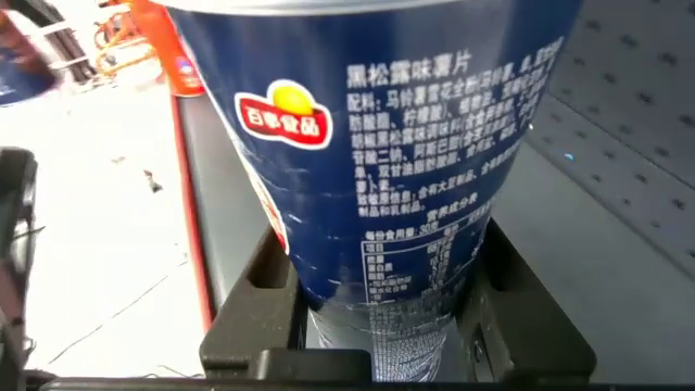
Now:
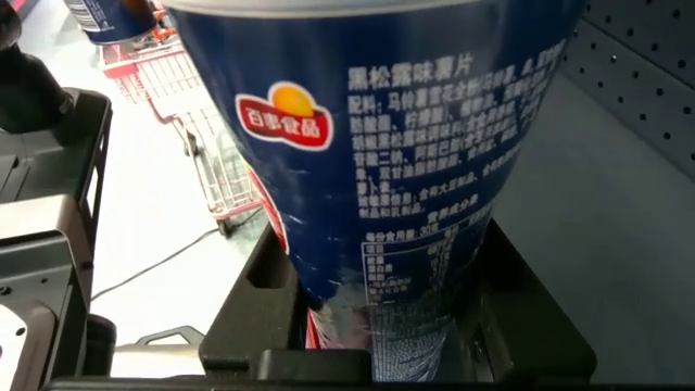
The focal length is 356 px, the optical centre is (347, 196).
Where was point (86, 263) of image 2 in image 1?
[16, 319]
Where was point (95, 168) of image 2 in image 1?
[23, 222]
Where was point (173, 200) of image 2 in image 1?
[135, 240]
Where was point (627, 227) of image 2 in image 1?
[498, 210]
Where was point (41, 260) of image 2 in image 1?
out of view
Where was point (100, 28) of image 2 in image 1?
[2, 87]
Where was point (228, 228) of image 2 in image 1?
hidden
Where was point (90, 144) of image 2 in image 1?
[14, 198]
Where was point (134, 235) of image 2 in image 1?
[97, 282]
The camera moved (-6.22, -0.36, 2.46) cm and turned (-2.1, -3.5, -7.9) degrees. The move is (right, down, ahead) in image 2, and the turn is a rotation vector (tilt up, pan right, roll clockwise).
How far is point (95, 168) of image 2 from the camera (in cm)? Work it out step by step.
Same point in image 1: (23, 222)
Lens distortion: small
With the camera's turn undone = (23, 222) rotated by (2.1, 3.5, 7.9) degrees = (61, 167)
Parallax in x = 61 - 95 = -34 px
Pixels from centre = 61 - 347 = -286 px
Depth = (focal length * move right - pixels from centre * move ahead) / parallax = (356 * (-6.22) - (-286) * 2.46) / (-34) = (-2214.32 - (-703.56)) / (-34) = -1510.76 / (-34) = 44.4 cm
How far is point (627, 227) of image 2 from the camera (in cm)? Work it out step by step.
Same point in image 1: (498, 210)
Lens distortion: small
With the camera's turn undone = (498, 210) rotated by (2.1, 3.5, 7.9) degrees = (521, 220)
Parallax in x = 521 - 627 = -106 px
Pixels from centre = 521 - 347 = 174 px
Depth = (focal length * move right - pixels from centre * move ahead) / parallax = (356 * (-6.22) - 174 * 2.46) / (-106) = (-2214.32 - 428.04) / (-106) = -2642.36 / (-106) = 24.9 cm
